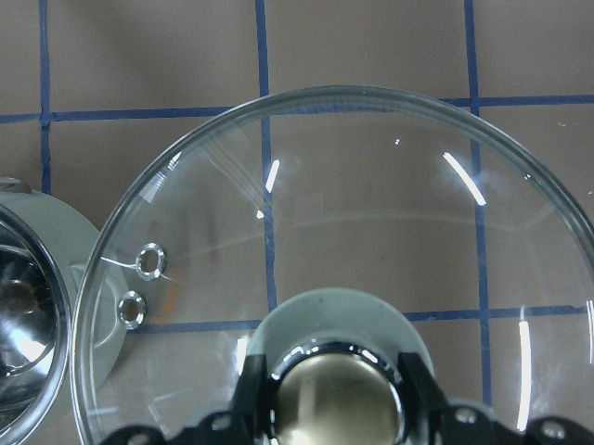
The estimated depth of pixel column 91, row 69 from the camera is 0.47 m.
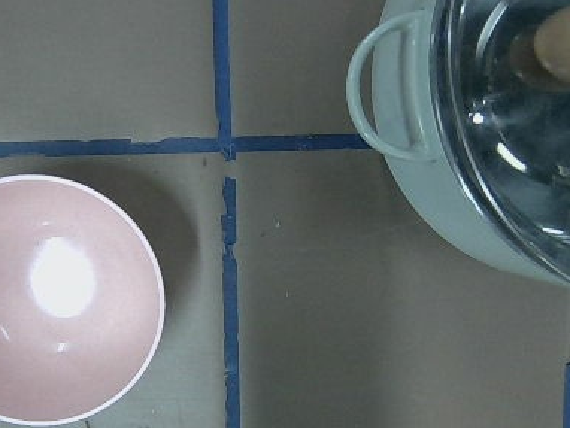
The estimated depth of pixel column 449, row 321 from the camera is 0.49 m.
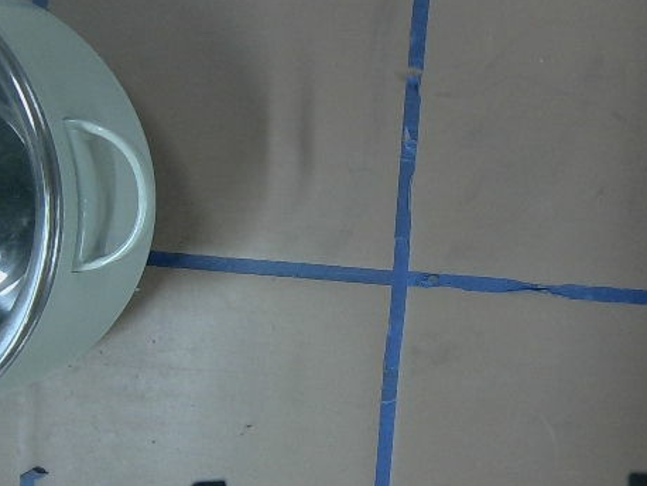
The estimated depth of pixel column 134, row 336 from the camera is 0.45 m.
